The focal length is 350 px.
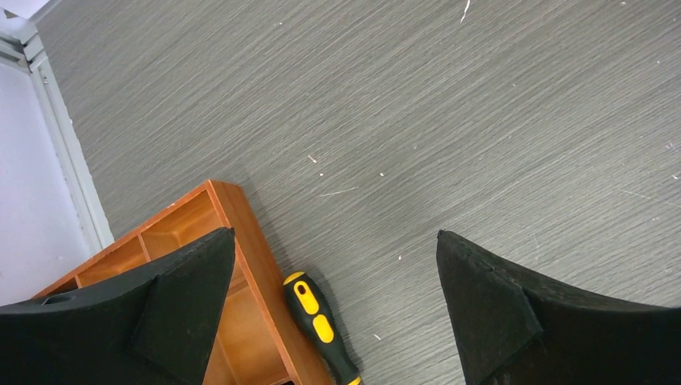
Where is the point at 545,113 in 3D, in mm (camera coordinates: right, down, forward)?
(162, -64, 271)

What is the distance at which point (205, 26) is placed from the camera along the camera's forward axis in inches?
14.70

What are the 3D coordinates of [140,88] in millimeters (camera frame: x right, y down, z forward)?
(-228, -121, 392)

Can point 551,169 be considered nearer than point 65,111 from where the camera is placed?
Yes

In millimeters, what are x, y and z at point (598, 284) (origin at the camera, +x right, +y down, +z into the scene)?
(189, 65, 250)

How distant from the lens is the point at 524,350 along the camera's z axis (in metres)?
0.08

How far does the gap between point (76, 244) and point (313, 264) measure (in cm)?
32.8

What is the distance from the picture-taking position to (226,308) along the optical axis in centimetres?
33.1

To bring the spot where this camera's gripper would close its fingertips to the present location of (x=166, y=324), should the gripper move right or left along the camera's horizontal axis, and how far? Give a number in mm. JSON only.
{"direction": "left", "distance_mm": 43}

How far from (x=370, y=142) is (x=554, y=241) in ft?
0.54

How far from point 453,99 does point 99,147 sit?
1.292ft

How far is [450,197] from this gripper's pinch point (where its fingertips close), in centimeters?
16.6

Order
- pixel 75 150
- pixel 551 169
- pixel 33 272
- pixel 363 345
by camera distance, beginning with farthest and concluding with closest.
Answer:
pixel 75 150, pixel 33 272, pixel 363 345, pixel 551 169

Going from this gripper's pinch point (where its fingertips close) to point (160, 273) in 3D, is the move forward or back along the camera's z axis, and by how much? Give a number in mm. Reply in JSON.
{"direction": "back", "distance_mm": 58}

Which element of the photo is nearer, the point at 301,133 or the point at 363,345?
the point at 363,345

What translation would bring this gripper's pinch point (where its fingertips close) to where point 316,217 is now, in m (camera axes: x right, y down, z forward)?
(-0.020, 0.003, 0.168)

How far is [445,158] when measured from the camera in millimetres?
289

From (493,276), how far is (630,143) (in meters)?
0.24

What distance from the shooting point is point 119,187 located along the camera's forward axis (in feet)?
1.27

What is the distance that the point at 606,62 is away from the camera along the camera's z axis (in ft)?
0.86

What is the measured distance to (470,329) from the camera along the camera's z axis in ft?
0.36

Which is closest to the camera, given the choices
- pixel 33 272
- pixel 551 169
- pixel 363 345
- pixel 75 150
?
pixel 551 169

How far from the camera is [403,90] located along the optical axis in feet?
1.00

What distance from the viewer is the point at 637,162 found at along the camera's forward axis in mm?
250

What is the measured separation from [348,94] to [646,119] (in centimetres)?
23.0

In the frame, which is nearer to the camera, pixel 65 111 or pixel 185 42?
pixel 185 42

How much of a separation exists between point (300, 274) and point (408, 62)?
0.680 feet
